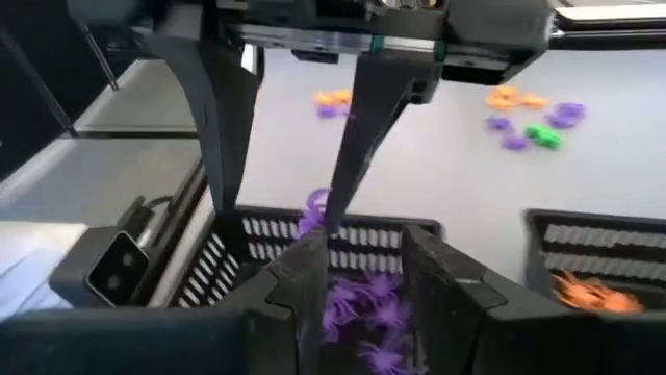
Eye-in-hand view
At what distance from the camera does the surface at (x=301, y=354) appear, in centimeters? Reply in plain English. Somewhere near 6.3 centimetres.
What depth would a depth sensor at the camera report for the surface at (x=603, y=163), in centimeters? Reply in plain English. It's roughly 32.3 centimetres from the lens.
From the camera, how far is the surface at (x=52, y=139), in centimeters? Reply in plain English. Maybe 177.5 centimetres.
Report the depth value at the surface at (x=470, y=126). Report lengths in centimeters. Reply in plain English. Somewhere near 37.8 centimetres.
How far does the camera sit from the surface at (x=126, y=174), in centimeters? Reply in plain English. I'd estimate 160.2 centimetres.
